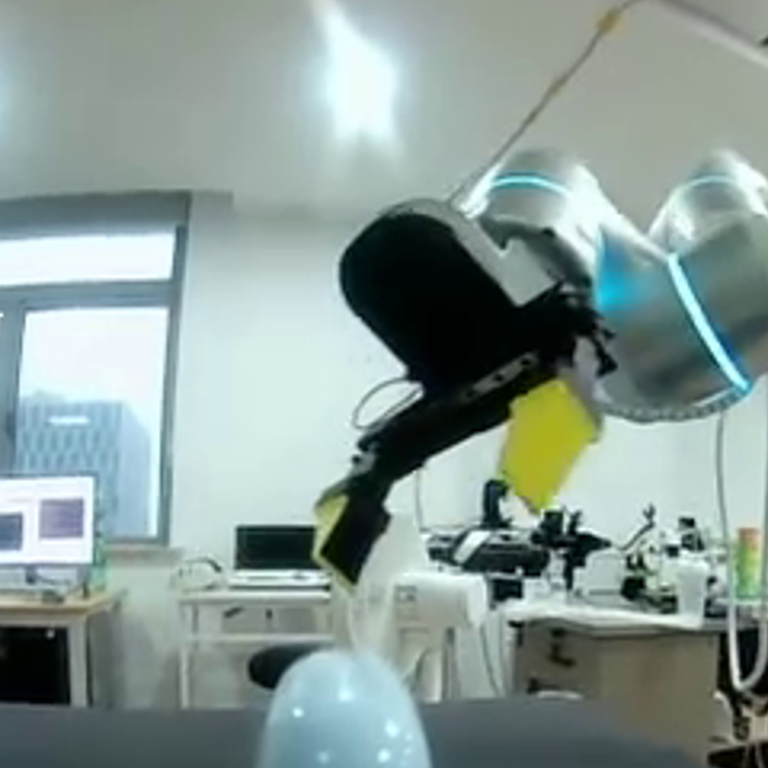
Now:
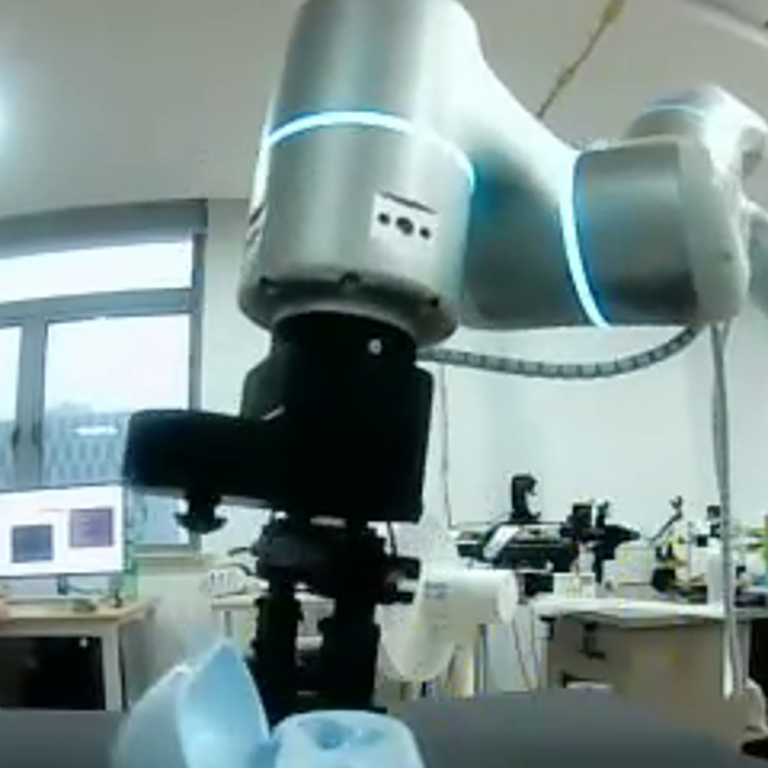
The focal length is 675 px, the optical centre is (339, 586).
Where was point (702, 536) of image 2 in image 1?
[673, 546]
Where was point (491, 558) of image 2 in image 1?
[461, 562]
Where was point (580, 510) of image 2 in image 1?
[552, 517]
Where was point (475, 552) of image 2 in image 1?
[445, 555]
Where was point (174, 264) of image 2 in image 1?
[155, 255]
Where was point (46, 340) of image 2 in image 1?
[24, 328]
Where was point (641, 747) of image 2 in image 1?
[616, 755]
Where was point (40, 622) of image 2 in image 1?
[8, 612]
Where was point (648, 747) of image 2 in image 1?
[622, 755]
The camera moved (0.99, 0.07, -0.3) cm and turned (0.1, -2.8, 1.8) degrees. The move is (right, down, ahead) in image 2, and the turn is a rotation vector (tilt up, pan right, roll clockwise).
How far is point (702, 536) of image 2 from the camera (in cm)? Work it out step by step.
Same point in image 1: (673, 546)
Lens distortion: too large to triangulate
Depth ≈ 212.0 cm
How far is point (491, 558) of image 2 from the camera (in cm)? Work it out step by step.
Same point in image 1: (461, 562)
Lens distortion: small
Without the rotation = (461, 562) rotated by (-0.1, 2.8, -1.8) degrees = (495, 559)
Shift in x = 495 - 491 = 4 px, too small to triangulate
Depth ≈ 164.7 cm
